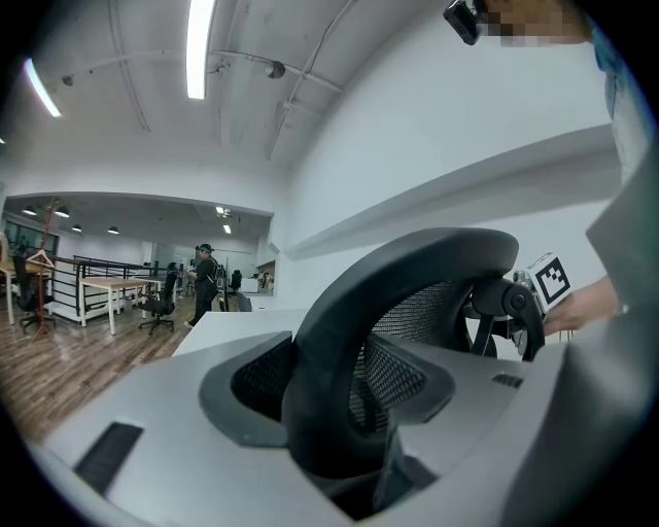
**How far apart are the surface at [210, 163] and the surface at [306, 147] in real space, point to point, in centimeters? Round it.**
155

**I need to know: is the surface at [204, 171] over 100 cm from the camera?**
Yes

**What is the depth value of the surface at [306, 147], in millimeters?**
1908

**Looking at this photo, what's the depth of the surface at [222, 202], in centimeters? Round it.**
197

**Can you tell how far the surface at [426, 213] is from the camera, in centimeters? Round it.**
66

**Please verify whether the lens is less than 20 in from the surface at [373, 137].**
No

